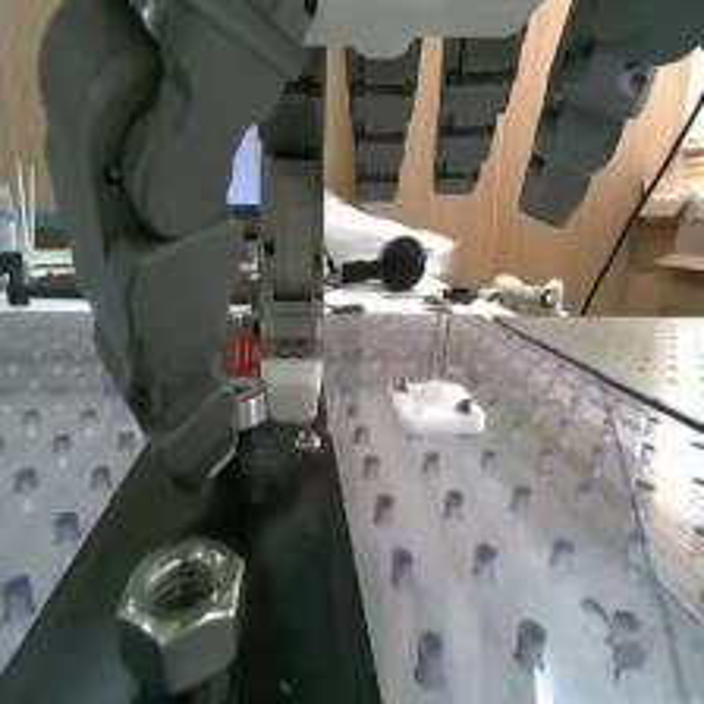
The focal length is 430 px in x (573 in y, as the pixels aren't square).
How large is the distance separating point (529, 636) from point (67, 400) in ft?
0.704

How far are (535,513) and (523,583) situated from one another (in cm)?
3.2

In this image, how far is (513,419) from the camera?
21.0 cm

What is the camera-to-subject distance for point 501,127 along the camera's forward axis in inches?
100.75

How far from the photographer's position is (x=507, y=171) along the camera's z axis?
260.7 centimetres

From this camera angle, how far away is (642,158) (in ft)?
9.036

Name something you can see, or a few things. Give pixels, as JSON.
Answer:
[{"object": "big nut", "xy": [183, 611]}]

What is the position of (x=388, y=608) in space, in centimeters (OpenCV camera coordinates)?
(0.8, 4.8, 10.6)

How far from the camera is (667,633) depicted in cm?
10.1

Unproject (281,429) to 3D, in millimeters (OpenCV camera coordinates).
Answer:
(-26, 20, 149)

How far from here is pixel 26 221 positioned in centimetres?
116.6

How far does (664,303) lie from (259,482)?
3.137 m

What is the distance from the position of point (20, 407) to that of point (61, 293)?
0.727 m

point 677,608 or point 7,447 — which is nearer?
point 677,608

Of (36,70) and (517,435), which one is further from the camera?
(36,70)

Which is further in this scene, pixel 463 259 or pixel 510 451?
pixel 463 259

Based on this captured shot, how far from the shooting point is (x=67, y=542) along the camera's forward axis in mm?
122

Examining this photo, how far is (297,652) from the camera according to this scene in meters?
0.085
